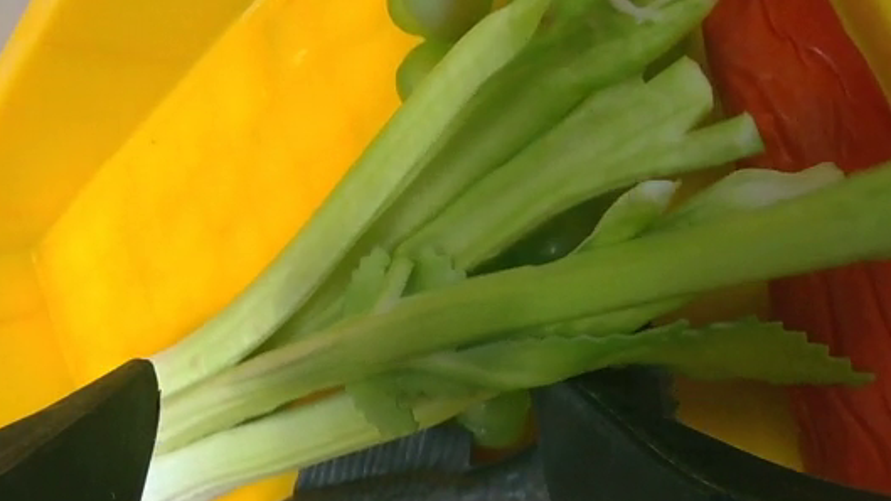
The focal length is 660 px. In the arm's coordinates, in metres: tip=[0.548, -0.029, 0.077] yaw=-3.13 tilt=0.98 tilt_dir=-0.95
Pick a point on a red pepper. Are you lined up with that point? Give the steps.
Red pepper: at (782, 56)
Going straight down, the gripper lands at: (343, 374)
Error right in the picture ≈ 0.078 m
Error up in the picture ≈ 0.063 m
Picture right, in the arm's axes = (cos(yaw), sin(yaw)) = (cos(-3.13), sin(-3.13)) = (-1.000, -0.012)
Picture up, in the arm's axes = (-sin(yaw), cos(yaw)) = (0.012, -1.000)
Move = error right × picture right + error up × picture up = 0.078 × (-1.000, -0.012) + 0.063 × (0.012, -1.000) = (-0.077, -0.064) m
Target = tip + move = (0.548, -0.029) + (-0.077, -0.064) = (0.471, -0.093) m
Length of the move = √((-0.077)² + (-0.064)²) = 0.100 m
Lined up (within 0.02 m)? 0.100 ≥ 0.02, so no
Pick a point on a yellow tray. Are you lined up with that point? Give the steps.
Yellow tray: at (187, 85)
Going straight down, the gripper lands at: (343, 374)
Error right in the picture ≈ -0.120 m
Error up in the picture ≈ 0.084 m
Picture right, in the arm's axes = (cos(yaw), sin(yaw)) = (cos(-3.13), sin(-3.13)) = (-1.000, -0.012)
Picture up, in the arm's axes = (-sin(yaw), cos(yaw)) = (0.012, -1.000)
Move = error right × picture right + error up × picture up = -0.120 × (-1.000, -0.012) + 0.084 × (0.012, -1.000) = (0.121, -0.083) m
Target = tip + move = (0.548, -0.029) + (0.121, -0.083) = (0.669, -0.112) m
Length of the move = √(0.121² + (-0.083)²) = 0.147 m
Lined up (within 0.02 m)? 0.147 ≥ 0.02, so no
